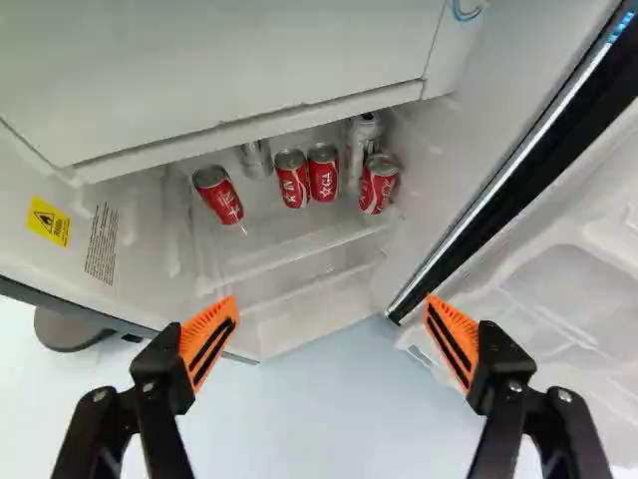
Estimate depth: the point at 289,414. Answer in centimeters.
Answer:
61.7 centimeters from the camera.
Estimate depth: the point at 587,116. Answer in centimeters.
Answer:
17.6 centimeters from the camera.
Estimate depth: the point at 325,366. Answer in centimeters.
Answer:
67.4 centimeters from the camera.
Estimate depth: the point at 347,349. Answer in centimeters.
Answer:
69.6 centimeters from the camera.
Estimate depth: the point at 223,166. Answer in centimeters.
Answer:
50.9 centimeters from the camera.
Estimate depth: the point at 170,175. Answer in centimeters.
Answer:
43.5 centimeters from the camera.
